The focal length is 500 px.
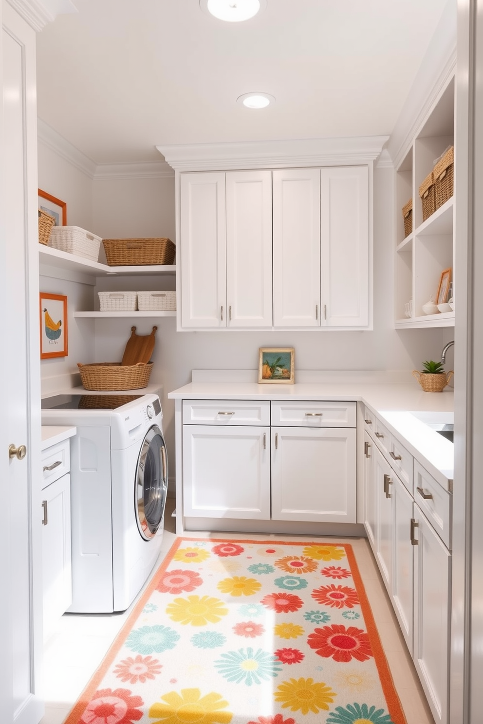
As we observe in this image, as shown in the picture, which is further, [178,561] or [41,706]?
[178,561]

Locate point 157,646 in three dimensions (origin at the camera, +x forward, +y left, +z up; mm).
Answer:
(2041, 342, -1152)

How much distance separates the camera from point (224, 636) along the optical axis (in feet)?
6.91

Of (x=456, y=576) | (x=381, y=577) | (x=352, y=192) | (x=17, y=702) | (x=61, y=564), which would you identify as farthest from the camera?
(x=352, y=192)

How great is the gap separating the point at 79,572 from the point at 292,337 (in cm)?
207

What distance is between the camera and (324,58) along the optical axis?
2.21m

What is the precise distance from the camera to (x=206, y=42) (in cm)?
207

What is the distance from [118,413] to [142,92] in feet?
5.25

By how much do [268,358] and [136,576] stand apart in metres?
1.73

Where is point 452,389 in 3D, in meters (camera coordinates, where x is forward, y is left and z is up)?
(3.15, -1.32, -0.18)

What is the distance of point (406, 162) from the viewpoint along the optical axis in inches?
129

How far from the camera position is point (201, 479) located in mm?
3145

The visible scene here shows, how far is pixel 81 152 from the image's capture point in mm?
3373

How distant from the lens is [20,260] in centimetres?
155

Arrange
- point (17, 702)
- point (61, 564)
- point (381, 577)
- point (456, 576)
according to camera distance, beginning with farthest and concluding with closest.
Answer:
point (381, 577) > point (61, 564) > point (17, 702) > point (456, 576)

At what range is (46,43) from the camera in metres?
2.09

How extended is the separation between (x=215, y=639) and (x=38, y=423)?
1.18m

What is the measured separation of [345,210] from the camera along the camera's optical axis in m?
3.24

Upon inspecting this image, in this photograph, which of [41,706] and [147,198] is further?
[147,198]

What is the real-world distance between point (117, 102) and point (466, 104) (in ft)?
6.91

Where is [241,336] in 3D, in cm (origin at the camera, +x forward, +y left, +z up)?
(367, 0, 18)

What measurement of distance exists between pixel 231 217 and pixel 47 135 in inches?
47.1

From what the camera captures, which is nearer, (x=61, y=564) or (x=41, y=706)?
(x=41, y=706)
